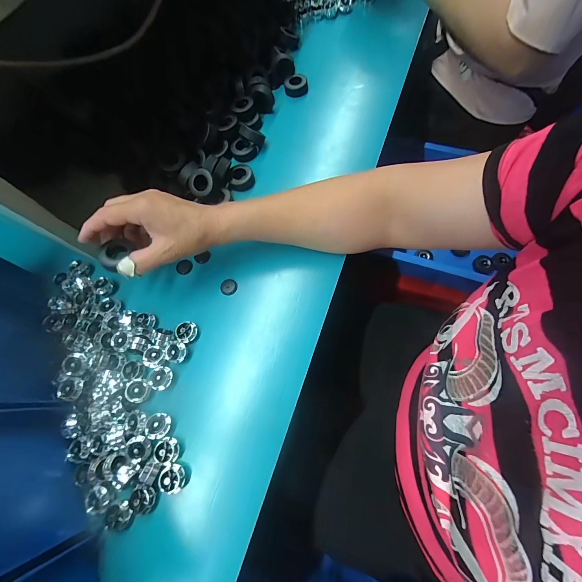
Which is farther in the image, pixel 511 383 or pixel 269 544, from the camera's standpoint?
pixel 269 544

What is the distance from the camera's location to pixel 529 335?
18.8cm

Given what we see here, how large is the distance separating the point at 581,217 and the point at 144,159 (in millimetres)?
470

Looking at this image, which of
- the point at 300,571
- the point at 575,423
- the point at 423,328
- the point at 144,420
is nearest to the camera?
the point at 575,423

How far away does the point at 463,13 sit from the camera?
522mm

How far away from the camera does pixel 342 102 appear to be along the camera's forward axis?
0.457m

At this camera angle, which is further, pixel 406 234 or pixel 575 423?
pixel 406 234

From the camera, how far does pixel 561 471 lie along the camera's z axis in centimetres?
16.2

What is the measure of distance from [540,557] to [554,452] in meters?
0.064

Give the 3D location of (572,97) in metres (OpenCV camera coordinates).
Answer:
(0.632, -0.435, 0.619)

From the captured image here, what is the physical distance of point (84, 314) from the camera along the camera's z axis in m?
0.362

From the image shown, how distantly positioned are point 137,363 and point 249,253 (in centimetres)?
18.6

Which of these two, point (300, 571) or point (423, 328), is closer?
point (300, 571)

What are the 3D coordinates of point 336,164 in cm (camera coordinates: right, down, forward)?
(6.8, -18.7, 41.1)

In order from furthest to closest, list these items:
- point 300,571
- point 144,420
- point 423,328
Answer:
point 423,328 → point 300,571 → point 144,420

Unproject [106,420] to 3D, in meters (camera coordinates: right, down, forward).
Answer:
(-0.195, 0.137, 0.300)

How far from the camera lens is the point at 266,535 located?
0.410 metres

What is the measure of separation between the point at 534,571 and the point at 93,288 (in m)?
0.490

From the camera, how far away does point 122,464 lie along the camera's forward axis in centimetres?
28.8

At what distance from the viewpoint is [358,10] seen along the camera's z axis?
21.65 inches

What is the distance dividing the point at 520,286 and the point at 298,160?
1.113 ft

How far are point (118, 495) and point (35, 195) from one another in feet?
1.687

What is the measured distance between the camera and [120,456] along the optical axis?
0.956 feet
